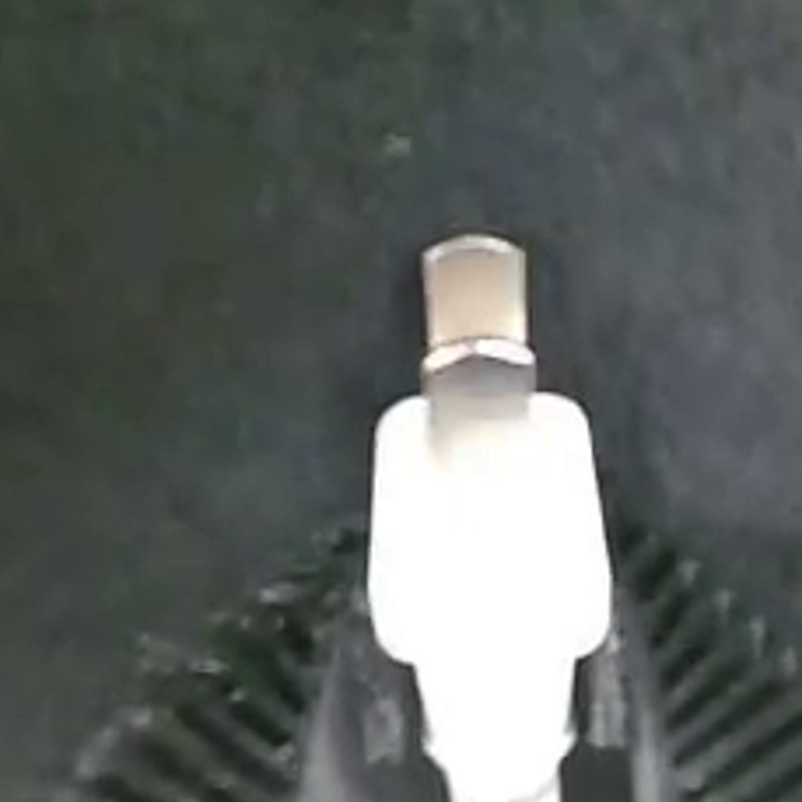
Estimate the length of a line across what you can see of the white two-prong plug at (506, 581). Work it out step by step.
True size ≈ 1.7 cm
Endpoints: (369, 581), (611, 581)
Apparent size = 611 − 369 = 242 px
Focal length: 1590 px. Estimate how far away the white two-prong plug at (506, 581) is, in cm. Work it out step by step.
Depth = focal length × true size ÷ apparent size = 1590 × 1.7 ÷ 242 = 11.2 cm
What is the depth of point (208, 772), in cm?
9.7
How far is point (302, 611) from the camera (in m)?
0.112
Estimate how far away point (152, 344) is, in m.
0.114
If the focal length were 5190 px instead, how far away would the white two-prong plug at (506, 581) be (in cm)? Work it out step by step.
Depth = focal length × true size ÷ apparent size = 5190 × 1.7 ÷ 242 = 36.5 cm
